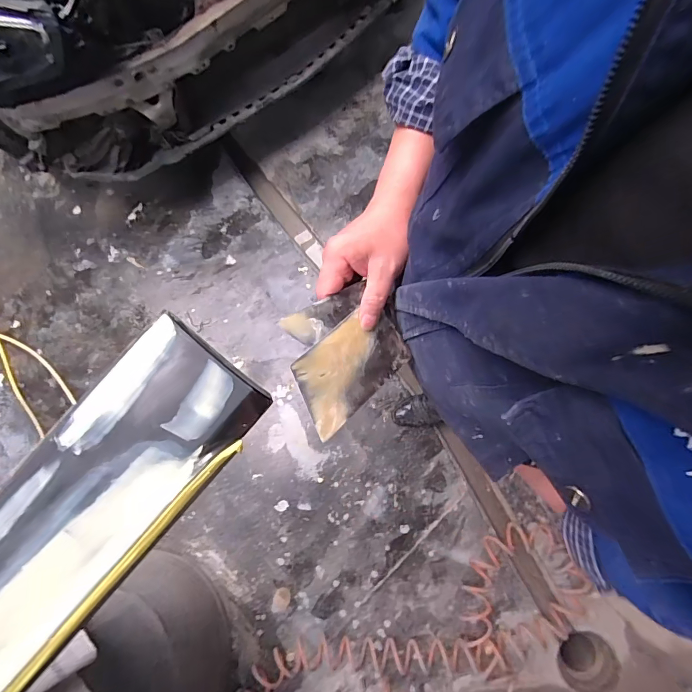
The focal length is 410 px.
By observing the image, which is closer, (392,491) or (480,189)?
(480,189)

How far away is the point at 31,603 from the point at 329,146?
1.557m

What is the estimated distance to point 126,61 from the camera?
1031mm

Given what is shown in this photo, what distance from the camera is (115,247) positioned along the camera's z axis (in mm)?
1504

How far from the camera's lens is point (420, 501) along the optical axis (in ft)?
4.137

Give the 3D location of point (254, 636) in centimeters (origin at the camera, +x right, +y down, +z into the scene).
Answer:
(-27.3, 87.0, 121.8)

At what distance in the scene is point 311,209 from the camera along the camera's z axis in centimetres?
153.6

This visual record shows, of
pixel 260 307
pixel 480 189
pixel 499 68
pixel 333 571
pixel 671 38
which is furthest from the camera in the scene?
pixel 260 307

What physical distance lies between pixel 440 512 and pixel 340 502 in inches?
12.30

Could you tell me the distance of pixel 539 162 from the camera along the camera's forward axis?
19.8 centimetres

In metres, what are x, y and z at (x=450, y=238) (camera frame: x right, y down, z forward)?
(0.070, -0.072, 0.275)

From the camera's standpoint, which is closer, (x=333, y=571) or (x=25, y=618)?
(x=25, y=618)

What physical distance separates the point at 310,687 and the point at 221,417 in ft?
3.886

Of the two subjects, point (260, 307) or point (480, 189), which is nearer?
point (480, 189)

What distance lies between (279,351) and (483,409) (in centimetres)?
116.8

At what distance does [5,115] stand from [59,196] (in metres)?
0.494

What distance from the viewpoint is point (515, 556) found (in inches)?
47.14

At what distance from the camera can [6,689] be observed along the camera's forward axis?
37.5cm

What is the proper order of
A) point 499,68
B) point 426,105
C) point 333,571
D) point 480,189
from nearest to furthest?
point 499,68, point 480,189, point 426,105, point 333,571

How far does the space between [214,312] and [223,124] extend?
0.610m

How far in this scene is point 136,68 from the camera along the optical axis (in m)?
1.049

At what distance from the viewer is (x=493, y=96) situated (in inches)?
8.01

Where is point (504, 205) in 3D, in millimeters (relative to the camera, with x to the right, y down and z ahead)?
(87, -77, 223)
